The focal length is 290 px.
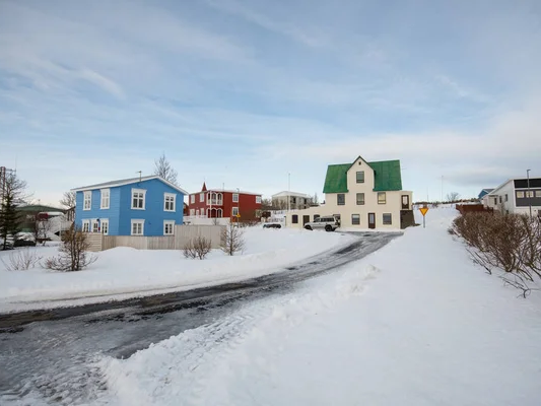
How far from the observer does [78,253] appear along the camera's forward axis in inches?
530

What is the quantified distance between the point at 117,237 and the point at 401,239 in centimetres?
2256

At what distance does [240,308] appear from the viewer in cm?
772

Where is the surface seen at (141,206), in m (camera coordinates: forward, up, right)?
(30.26, -0.37, -13.26)

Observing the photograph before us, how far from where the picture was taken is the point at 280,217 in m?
60.7

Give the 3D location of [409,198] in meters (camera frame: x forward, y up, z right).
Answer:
(42.38, 0.67, 20.52)

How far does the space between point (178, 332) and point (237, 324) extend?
1.23 metres

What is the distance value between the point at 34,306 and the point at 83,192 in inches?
1123

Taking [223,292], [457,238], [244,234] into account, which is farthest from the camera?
[244,234]

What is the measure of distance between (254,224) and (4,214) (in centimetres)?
3065

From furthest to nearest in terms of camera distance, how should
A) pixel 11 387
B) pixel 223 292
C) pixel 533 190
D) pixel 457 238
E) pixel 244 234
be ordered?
1. pixel 533 190
2. pixel 244 234
3. pixel 457 238
4. pixel 223 292
5. pixel 11 387

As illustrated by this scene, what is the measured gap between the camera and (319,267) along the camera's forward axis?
560 inches

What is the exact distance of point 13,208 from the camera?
31712mm

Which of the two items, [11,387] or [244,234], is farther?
[244,234]

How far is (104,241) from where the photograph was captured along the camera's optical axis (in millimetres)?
22538

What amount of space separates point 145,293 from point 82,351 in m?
4.48

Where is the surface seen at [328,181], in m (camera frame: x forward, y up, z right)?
(45.21, 3.40, 9.07)

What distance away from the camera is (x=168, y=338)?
18.7ft

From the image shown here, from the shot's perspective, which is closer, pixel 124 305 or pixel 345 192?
pixel 124 305

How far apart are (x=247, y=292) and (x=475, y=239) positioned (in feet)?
38.1

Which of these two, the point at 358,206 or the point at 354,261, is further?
the point at 358,206

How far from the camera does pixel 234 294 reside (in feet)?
30.4

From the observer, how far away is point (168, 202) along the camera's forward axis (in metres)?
33.0
